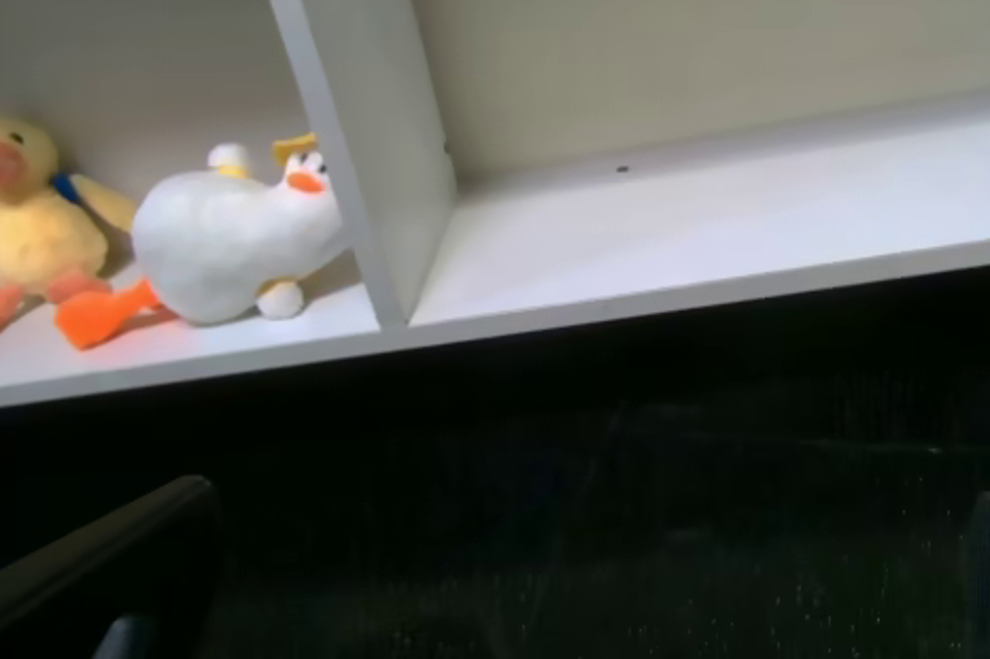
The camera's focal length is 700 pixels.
[request] In this wrist-cam shot, is the white divider at (357, 107) right of the fingers? (Y/N)
[reply] N
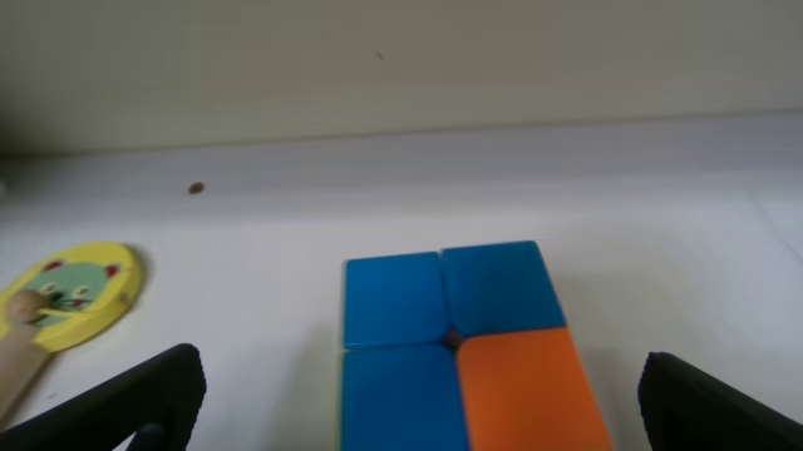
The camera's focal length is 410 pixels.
[request] In this wrist-cam shot, is the blue-and-orange block at (458, 345) right of the fingers? (Y/N)
[reply] Y
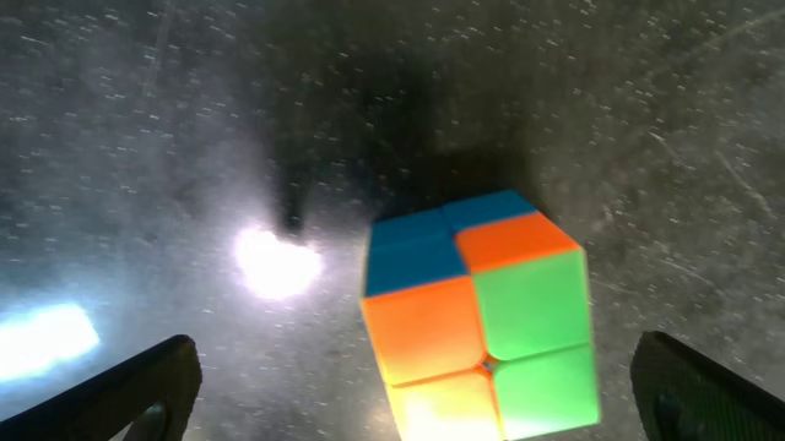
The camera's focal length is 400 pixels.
[request] In this wrist-cam shot, is the multicoloured puzzle cube at (477, 320) right of the fingers? (Y/N)
[reply] Y
